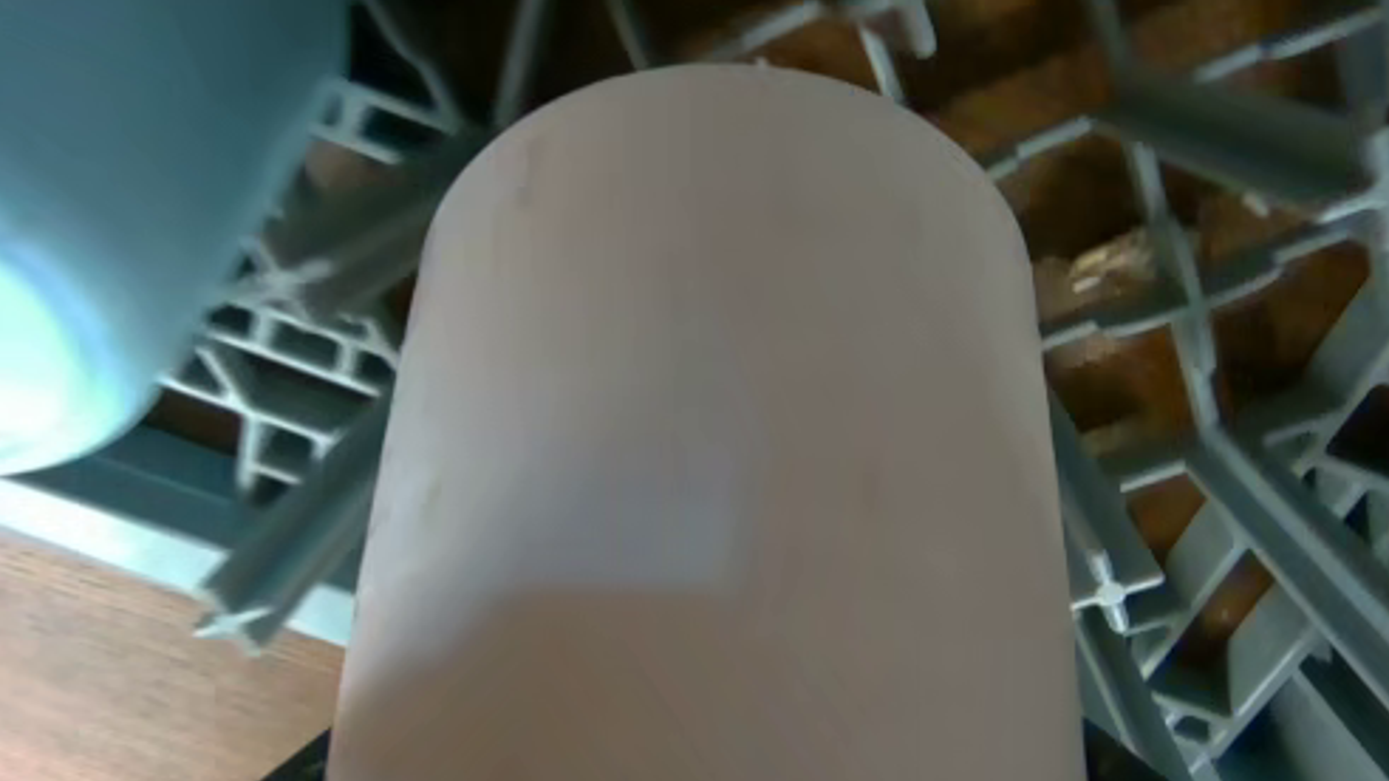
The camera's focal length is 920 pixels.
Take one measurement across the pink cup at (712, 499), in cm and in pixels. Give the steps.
Real size ≈ 6.1 cm
Opposite edges: (374, 499), (1056, 499)
Size in the image = 1056 − 374 = 682 px
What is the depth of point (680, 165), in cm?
7.9
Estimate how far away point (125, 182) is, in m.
0.11
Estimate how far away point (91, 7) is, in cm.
10.3
